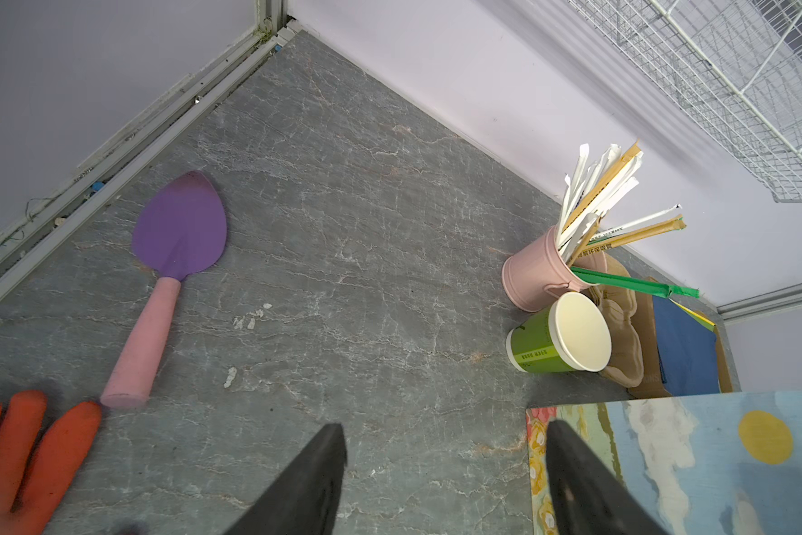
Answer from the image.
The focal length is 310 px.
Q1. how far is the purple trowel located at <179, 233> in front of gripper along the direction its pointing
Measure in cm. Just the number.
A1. 22.6

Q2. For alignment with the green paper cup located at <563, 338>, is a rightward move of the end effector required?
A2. Yes

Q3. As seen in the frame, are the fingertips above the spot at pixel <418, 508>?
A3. Yes

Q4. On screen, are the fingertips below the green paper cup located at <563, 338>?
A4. Yes

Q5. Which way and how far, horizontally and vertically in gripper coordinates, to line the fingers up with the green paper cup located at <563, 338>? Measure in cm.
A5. right by 14.1; down by 13.1

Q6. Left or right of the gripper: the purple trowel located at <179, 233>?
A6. left

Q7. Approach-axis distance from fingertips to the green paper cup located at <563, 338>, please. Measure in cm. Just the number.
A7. 20.9

